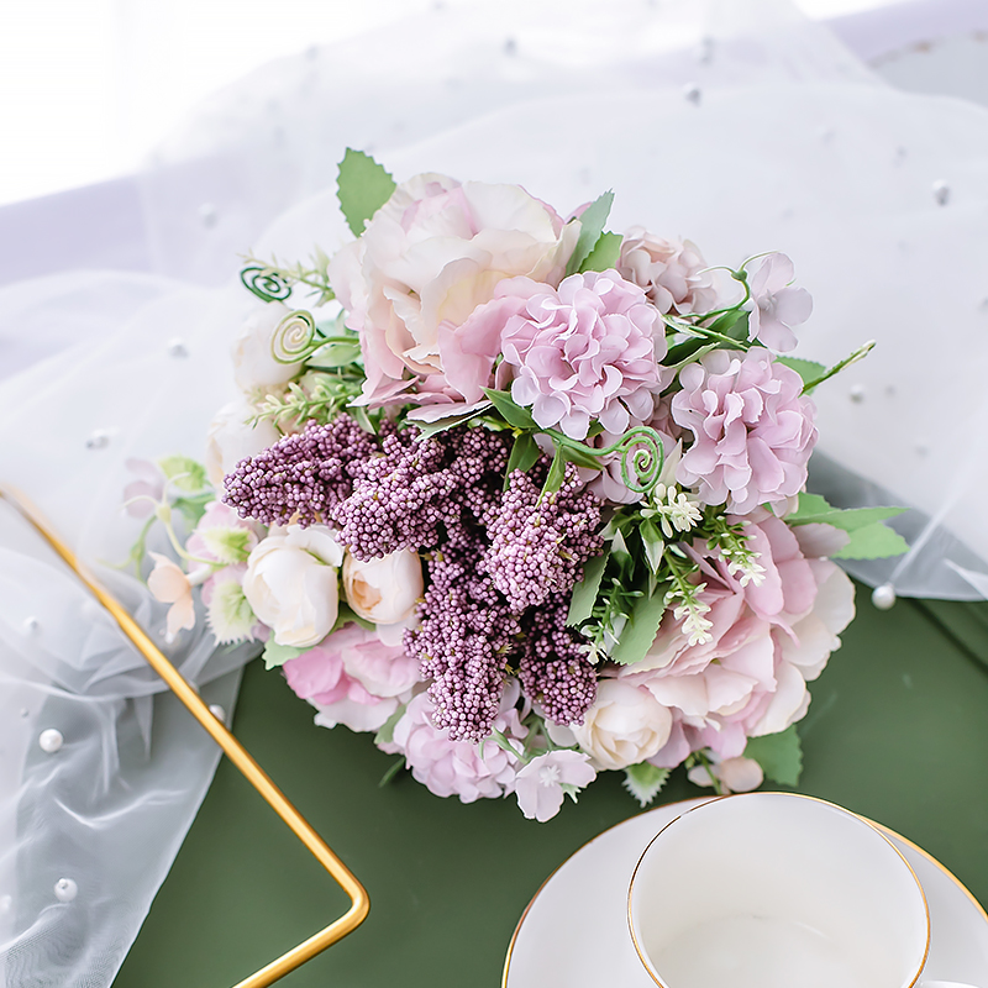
From the image, the width of the cream white rose at (295, 583) is estimated at 3.0 cm.
From the lens, the pink hydrangea at (746, 647) is about 45.4 cm away.
The real-world distance between the cream white rose at (295, 583) and the artificial flower bouquet at (523, 497) is approximately 8.5 cm.
From the viewpoint of this photo, the green leaf at (837, 514) is 47.4 cm away.
